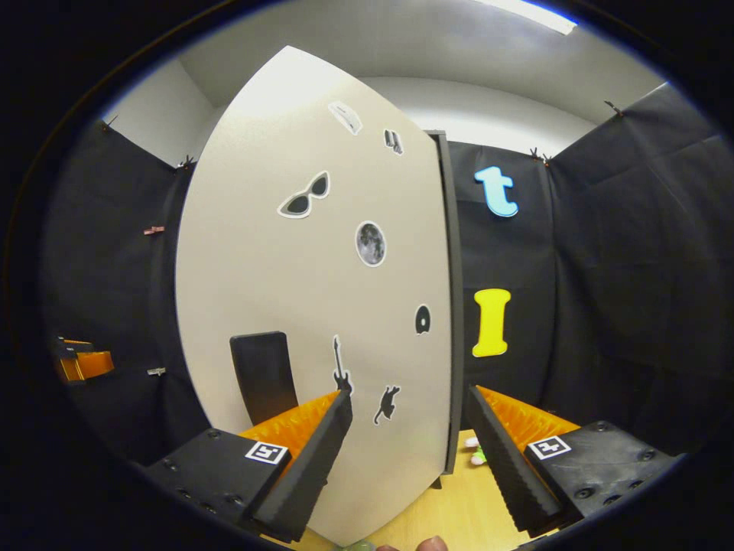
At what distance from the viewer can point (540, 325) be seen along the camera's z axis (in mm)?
840

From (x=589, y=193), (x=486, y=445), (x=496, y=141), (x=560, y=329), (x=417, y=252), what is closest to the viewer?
(x=486, y=445)

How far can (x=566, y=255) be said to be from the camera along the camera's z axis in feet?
2.558

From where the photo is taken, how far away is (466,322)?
33.32 inches

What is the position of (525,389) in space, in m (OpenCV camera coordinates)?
(0.699, 0.591, 0.833)

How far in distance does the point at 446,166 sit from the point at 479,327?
2.337 ft

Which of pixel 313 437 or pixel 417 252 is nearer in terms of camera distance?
pixel 313 437

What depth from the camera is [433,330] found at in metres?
0.324

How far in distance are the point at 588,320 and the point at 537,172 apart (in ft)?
2.646

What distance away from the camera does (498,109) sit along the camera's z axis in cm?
93.8

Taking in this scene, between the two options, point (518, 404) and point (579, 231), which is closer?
point (518, 404)

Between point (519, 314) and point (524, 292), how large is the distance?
0.106 m

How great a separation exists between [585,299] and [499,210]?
0.542 metres

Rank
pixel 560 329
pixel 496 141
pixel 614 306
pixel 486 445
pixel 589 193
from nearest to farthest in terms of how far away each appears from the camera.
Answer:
pixel 486 445, pixel 614 306, pixel 589 193, pixel 560 329, pixel 496 141

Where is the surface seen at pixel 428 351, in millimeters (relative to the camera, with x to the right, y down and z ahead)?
(81, 118, 312)

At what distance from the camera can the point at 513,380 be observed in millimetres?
839

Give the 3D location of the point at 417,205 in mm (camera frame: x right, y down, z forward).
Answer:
(66, -109, 318)

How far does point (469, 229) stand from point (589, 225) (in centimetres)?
50.1

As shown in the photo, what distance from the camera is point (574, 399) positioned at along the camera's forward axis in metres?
0.608

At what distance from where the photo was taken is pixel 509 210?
33.77 inches

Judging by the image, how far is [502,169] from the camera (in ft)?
2.892

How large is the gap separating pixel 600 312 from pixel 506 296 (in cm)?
39.8

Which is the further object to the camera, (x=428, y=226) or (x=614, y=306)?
(x=614, y=306)
